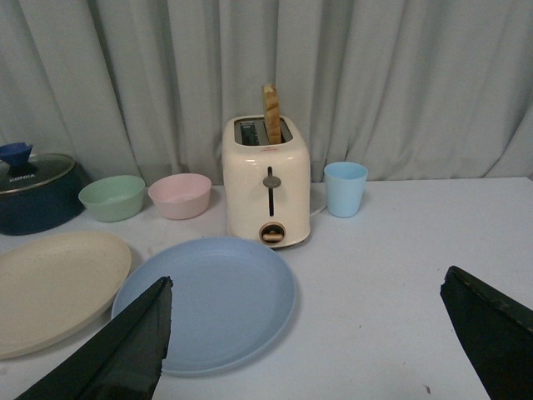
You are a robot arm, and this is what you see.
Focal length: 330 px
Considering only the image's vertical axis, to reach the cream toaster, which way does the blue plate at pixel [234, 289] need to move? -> Up.
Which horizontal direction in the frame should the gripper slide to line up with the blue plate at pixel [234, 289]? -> Left.
